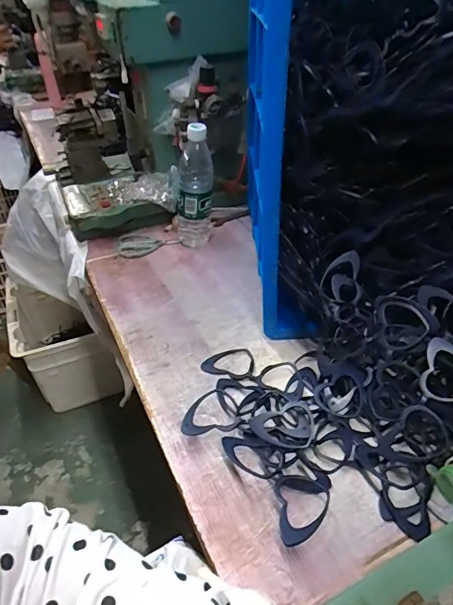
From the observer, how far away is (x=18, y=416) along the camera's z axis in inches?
55.50

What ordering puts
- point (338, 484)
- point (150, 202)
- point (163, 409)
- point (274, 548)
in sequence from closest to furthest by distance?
point (274, 548) → point (338, 484) → point (163, 409) → point (150, 202)

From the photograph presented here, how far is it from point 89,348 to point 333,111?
0.997m

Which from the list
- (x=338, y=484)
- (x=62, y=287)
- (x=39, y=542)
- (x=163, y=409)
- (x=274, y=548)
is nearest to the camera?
(x=39, y=542)

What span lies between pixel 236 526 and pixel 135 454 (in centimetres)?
93.2

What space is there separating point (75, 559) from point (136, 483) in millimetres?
1067

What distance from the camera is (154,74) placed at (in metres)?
0.781

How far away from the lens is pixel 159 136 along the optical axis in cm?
83.7

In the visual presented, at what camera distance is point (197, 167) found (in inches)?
30.60

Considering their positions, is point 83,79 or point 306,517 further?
point 83,79

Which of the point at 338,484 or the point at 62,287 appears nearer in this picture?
the point at 338,484

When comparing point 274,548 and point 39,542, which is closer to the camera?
point 39,542

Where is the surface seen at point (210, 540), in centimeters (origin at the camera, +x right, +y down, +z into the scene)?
(-1.6, 23.8, 43.2)

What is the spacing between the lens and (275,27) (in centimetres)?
40.9

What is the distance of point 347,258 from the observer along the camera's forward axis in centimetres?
57.8

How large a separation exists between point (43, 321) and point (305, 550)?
1.424m

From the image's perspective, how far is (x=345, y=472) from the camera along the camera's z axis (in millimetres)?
489

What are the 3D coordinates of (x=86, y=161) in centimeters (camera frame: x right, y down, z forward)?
(-31.4, -31.6, 96.4)

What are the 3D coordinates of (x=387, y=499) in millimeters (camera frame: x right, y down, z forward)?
(174, 213, 464)

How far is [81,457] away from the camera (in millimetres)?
1321

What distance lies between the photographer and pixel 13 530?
28.7cm

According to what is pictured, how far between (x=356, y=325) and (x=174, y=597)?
15.67 inches

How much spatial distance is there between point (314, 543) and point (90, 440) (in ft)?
3.542
